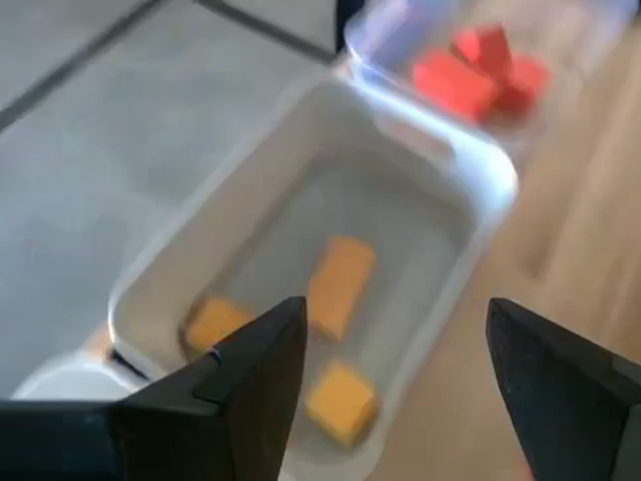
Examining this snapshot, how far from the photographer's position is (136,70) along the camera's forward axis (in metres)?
1.631

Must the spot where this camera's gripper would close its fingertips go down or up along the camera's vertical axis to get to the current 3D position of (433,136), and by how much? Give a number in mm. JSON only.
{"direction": "up", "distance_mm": 84}

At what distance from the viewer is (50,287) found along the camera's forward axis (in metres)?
1.233

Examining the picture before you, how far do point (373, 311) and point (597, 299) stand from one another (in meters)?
0.156

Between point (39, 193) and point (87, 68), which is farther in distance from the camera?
point (87, 68)

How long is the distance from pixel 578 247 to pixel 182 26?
5.961 feet

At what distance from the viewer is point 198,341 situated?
265mm

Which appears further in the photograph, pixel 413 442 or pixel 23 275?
pixel 23 275

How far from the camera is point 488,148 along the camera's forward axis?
239 mm

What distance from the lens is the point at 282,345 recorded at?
0.270ft

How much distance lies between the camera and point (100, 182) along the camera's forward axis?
4.576 ft

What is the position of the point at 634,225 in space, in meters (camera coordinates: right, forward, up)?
(0.237, 0.301, 0.012)

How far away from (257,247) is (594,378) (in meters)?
0.254

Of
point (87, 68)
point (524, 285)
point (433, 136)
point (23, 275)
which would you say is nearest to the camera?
point (433, 136)

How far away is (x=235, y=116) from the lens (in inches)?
58.91

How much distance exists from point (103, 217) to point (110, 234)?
0.067 metres

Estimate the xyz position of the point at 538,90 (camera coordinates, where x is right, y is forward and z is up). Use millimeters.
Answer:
(172, 325, 119)

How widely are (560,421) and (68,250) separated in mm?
1425

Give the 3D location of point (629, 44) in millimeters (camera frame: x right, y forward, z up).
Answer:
(297, 385, 189)

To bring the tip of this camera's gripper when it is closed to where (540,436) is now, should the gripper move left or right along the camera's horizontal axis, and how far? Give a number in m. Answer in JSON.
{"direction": "right", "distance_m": 0.020}

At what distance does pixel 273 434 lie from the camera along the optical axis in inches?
3.13

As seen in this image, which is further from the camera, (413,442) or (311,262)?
(311,262)

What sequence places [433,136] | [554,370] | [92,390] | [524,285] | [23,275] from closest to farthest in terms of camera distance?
[554,370] → [92,390] → [433,136] → [524,285] → [23,275]

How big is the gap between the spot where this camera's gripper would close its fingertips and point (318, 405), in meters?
0.157

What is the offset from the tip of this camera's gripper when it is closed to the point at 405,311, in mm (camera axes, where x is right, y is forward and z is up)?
(35, 173, -27)

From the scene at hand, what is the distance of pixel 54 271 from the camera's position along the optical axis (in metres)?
1.257

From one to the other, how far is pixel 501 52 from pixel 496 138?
0.235ft
